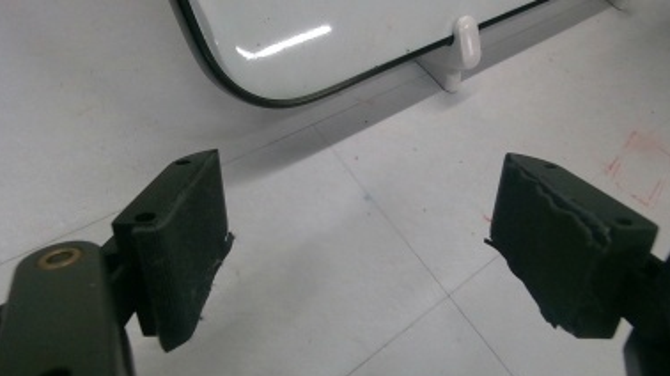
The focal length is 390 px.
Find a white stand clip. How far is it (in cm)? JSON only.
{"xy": [447, 61], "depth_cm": 18.3}
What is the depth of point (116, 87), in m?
0.165
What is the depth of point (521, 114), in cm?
19.9
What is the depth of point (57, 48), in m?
0.169
